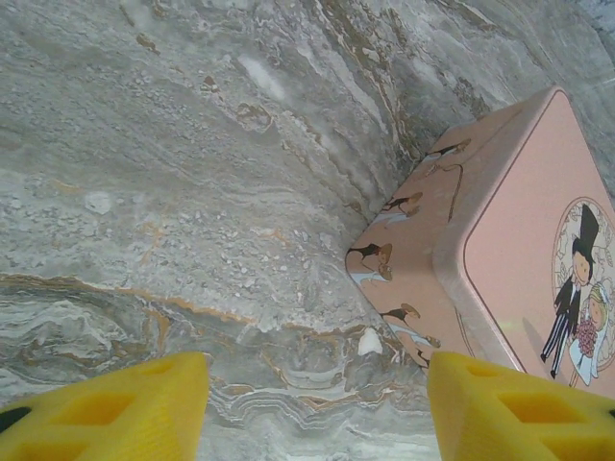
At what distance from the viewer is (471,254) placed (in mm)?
178

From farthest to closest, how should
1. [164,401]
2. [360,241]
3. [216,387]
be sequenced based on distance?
[360,241], [216,387], [164,401]

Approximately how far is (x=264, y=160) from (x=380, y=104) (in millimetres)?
109

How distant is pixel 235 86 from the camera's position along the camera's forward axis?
0.690 ft

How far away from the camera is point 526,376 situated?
2.94 inches

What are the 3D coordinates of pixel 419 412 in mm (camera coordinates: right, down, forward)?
(78, 131, 271)

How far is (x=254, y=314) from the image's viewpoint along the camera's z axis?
0.672ft

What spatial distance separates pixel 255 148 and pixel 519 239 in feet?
0.507

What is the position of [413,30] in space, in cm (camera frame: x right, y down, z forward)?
(8.2, -16.3, 30.3)

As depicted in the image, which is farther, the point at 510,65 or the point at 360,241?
the point at 510,65

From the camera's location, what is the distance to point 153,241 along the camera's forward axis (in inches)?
7.04

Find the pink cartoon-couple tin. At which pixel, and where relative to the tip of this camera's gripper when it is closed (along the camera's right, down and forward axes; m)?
(509, 240), offset (0.103, -0.030, 0.105)

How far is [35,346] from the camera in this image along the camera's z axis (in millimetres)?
150

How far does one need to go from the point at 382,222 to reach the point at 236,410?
0.460ft

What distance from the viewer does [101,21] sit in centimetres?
17.4

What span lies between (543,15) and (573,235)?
34.5 cm

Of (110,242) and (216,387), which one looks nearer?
(110,242)

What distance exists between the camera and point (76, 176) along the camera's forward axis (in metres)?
0.163
